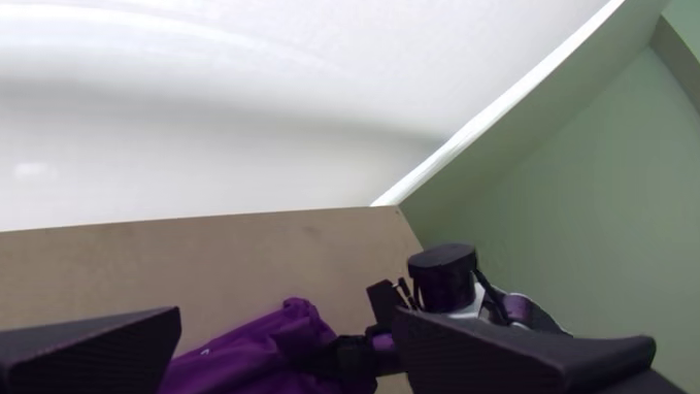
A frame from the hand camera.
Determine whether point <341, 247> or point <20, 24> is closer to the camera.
point <20, 24>
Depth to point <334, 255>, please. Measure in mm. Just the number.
580
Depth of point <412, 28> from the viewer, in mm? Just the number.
476
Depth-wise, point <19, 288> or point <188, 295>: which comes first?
point <19, 288>
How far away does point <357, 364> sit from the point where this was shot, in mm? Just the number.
325
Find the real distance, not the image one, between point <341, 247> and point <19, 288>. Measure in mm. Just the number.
488
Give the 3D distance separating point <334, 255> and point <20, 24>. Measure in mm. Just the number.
534
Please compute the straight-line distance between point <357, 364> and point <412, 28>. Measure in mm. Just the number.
445
